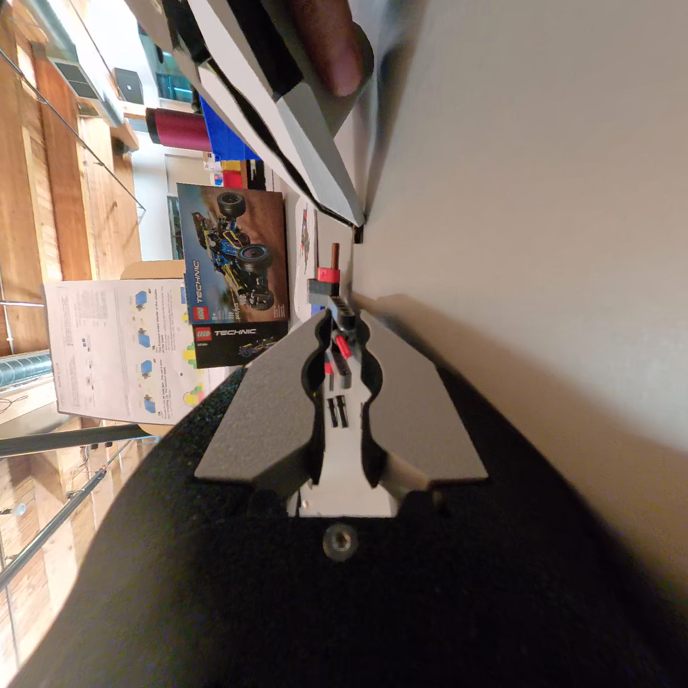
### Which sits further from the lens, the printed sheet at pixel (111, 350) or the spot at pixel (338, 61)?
the printed sheet at pixel (111, 350)

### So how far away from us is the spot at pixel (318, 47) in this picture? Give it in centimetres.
11.6 cm

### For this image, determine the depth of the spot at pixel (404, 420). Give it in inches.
3.1 in

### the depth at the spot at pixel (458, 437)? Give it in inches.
2.9 in

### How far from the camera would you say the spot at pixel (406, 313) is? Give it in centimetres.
12.4 cm

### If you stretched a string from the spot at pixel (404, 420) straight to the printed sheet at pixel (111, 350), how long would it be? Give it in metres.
0.694 m

